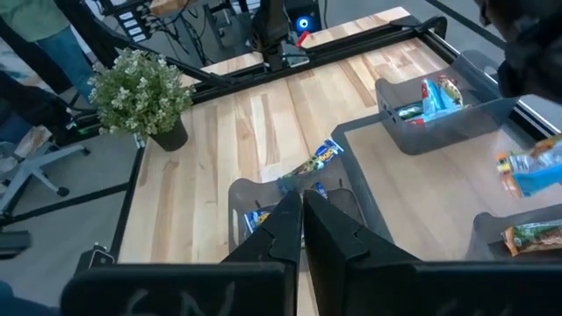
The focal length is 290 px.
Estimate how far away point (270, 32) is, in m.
0.65
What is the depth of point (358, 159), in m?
0.51
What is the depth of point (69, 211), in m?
1.82
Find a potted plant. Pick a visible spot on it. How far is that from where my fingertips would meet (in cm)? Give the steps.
Where the fingertips would meet: at (306, 204), depth: about 10.9 cm
Potted plant: at (141, 99), depth: about 50.8 cm
Forward = object depth - fingertip depth = 50.8 - 10.9 = 39.9 cm
Right of the fingertips: about -25.5 cm
Down from the fingertips: about -11.8 cm
Straight-line distance = sqrt(forward^2 + right^2 + down^2) = sqrt(39.9^2 + (-25.5)^2 + (-11.8)^2) = 48.8 cm
